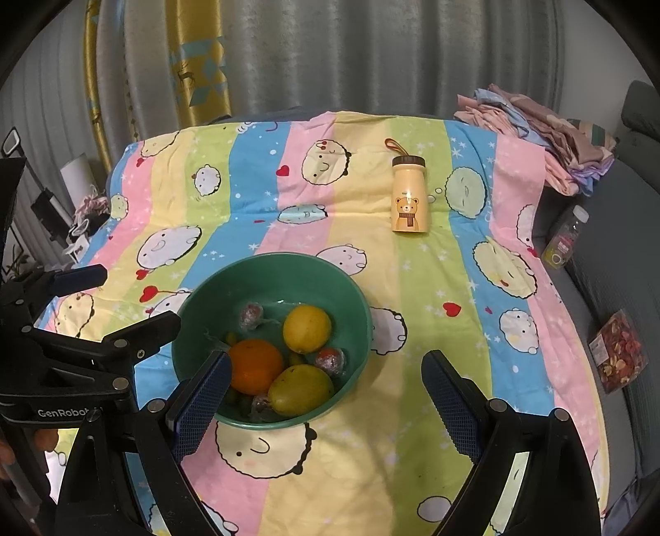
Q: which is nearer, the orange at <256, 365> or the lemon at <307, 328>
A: The orange.
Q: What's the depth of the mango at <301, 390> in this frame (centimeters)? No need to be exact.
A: About 21 centimeters.
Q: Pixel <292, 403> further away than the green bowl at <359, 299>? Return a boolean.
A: False
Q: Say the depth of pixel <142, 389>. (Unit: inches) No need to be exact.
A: About 10 inches.
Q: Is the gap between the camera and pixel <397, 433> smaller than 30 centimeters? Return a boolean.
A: True
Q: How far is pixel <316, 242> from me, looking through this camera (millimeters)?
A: About 446 millimeters.
